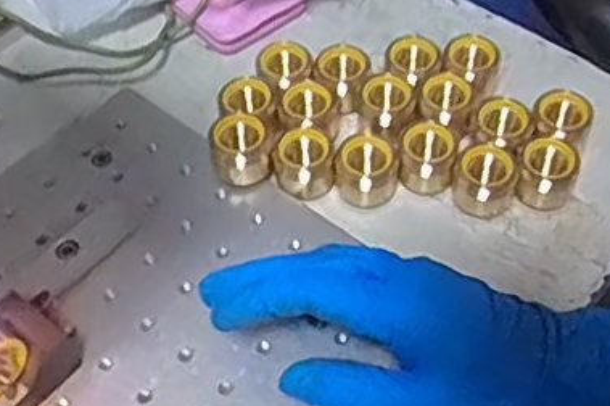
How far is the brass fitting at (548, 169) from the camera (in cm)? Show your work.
Edge pixels: (547, 136), (547, 211)
Physical size: about 3.9 cm
Size in pixels = 211 - 136 = 75 px
Focal length: about 920 px
Depth = focal length * physical size / size in pixels = 920 * 3.9 / 75 = 47.8 cm
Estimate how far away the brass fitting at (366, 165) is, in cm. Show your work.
Edge pixels: (366, 131), (366, 209)
Physical size: about 4.0 cm
Size in pixels = 209 - 131 = 78 px
Depth = focal length * physical size / size in pixels = 920 * 4.0 / 78 = 47.2 cm
